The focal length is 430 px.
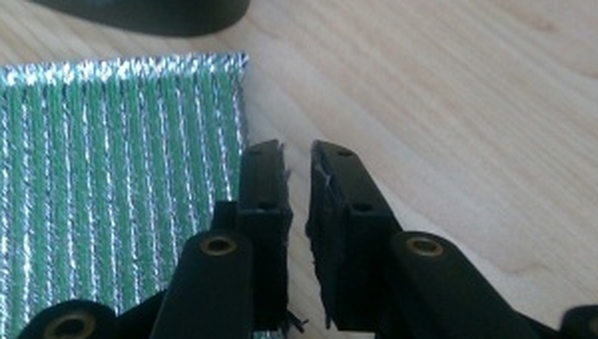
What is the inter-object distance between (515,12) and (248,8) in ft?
0.397

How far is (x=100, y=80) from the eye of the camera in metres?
0.150

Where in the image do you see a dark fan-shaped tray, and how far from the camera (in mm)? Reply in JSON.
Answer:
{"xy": [160, 0], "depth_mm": 142}

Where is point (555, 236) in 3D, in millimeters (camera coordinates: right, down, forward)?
(98, 26, 178)

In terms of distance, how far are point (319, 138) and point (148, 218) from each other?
2.72 inches

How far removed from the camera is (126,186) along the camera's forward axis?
144mm

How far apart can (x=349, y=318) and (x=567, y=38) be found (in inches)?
7.38

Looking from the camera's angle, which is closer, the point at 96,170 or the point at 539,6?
the point at 96,170

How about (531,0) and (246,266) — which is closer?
(246,266)

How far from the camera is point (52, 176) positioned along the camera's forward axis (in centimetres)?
13.9

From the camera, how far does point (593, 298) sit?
17.5 cm

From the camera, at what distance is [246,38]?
0.170 meters

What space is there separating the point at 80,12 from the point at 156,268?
0.098m

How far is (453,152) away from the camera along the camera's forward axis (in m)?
0.177

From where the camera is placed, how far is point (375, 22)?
0.607 ft

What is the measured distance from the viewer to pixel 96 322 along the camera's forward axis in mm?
56

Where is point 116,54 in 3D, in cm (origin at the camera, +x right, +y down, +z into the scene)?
(-6.9, -4.3, 15.6)

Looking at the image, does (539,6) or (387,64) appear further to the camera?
(539,6)
